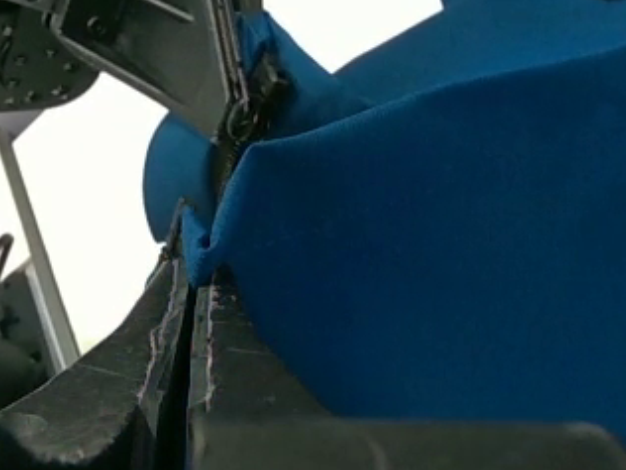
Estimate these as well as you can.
(1) Figure out whether the spot at x=442, y=213 or the spot at x=14, y=26 is nearer the camera.
Solution: the spot at x=442, y=213
(2) I want to know how far the spot at x=442, y=213 is from the spot at x=321, y=340. I need it in centimeters.
Solution: 5 cm
(3) Which sits further from the lens, the spot at x=60, y=207 or the spot at x=387, y=310?
Solution: the spot at x=60, y=207
(4) In this picture, how far from the camera is the spot at x=418, y=320? I need it in centimeters.
Solution: 19 cm
(5) How far does the camera sit from the spot at x=321, y=340? I need it in centimeters.
Solution: 17 cm
(6) Depth of the spot at x=52, y=133 from the viewer? I need it in centimeters.
Solution: 72 cm
(7) Please compute the straight-line distance between the spot at x=387, y=310 and the spot at x=14, y=26. I need it in centimeters.
Solution: 22 cm
